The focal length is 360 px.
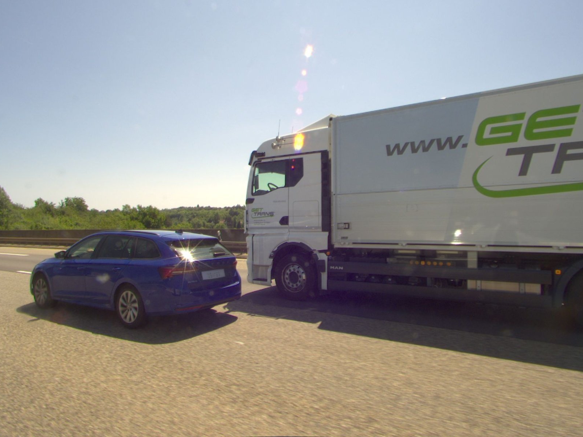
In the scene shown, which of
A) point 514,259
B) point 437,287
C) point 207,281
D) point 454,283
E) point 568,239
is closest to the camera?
point 207,281

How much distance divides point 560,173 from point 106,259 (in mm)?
7051

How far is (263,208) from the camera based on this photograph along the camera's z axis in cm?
800

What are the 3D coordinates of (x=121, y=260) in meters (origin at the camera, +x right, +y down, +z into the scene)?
(-2.66, 0.63, 5.51)

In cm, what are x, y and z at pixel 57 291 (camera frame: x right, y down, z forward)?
(-429, 128, 640)

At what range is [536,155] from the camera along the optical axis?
18.1 ft

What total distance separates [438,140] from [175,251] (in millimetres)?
4659

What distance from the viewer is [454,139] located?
6057mm

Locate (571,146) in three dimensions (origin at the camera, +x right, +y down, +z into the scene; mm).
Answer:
(4049, -1002, 5314)

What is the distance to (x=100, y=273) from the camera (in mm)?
5702

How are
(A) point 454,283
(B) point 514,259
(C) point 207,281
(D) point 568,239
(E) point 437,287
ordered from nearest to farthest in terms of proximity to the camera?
(C) point 207,281, (D) point 568,239, (B) point 514,259, (E) point 437,287, (A) point 454,283

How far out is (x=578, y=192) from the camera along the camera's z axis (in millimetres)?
5258

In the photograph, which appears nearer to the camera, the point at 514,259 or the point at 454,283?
the point at 514,259

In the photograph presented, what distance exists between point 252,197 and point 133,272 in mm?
3527

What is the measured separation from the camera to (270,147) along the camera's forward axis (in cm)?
814

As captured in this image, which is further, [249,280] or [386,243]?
[386,243]

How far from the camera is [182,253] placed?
5129 millimetres

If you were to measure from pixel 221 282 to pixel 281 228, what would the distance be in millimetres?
2664

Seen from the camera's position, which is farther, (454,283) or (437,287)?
(454,283)

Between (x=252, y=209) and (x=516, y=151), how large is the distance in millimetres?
5126

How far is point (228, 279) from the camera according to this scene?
5.47 meters

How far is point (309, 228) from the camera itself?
24.3 ft

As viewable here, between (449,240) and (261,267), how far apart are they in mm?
3998
